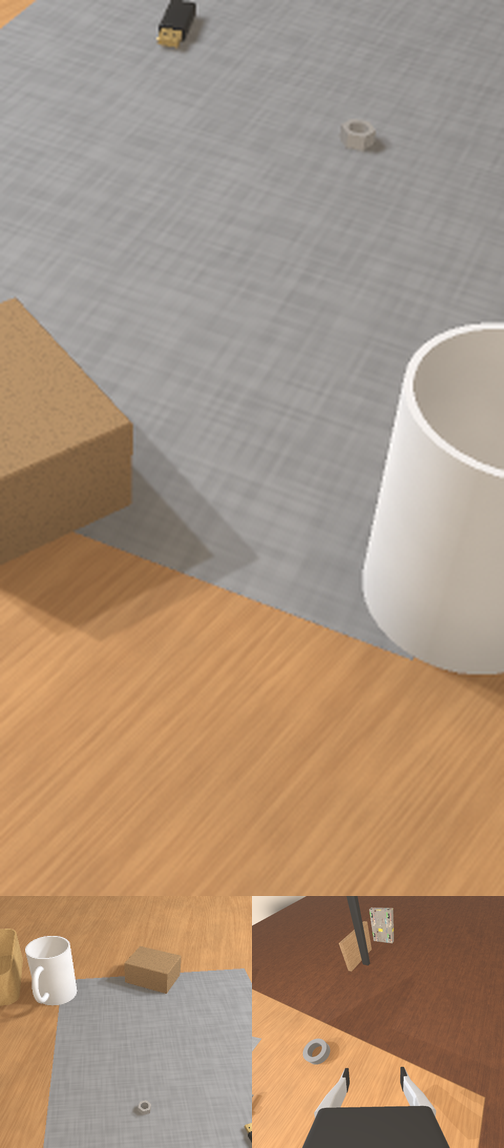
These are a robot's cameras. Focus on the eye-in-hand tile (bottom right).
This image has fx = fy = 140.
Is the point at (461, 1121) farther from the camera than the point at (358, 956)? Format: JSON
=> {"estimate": false}
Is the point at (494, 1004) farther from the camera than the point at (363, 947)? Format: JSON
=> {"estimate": false}
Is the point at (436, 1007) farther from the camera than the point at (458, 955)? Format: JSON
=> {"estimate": false}
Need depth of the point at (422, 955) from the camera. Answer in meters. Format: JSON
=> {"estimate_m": 1.78}
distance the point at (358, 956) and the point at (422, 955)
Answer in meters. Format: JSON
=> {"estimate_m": 0.85}
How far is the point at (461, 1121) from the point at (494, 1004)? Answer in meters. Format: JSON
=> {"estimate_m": 1.42}
